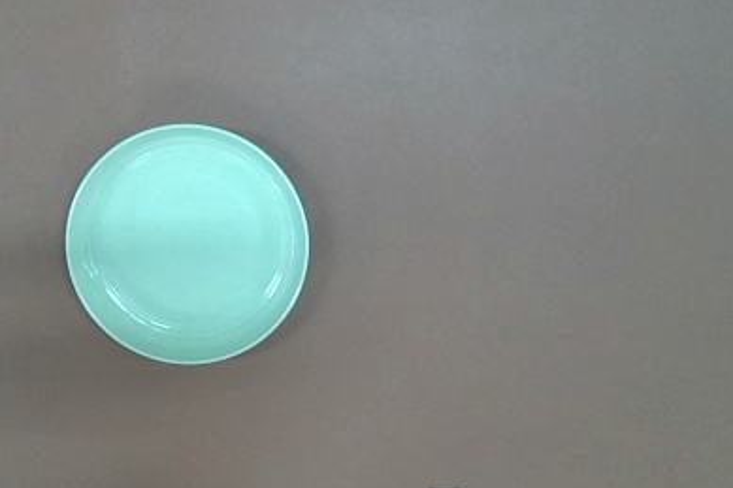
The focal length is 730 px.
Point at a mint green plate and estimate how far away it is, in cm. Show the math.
Pixel: (187, 221)
Opposite edges: (66, 244), (308, 244)
Apparent size = 308 - 66 = 242 px
Actual size ≈ 19.7 cm
Distance from the camera = focal length · actual size / apparent size = 730 · 19.7 / 242 = 59.4 cm
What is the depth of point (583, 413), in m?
0.63
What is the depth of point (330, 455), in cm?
64.3
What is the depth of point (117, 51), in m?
0.59
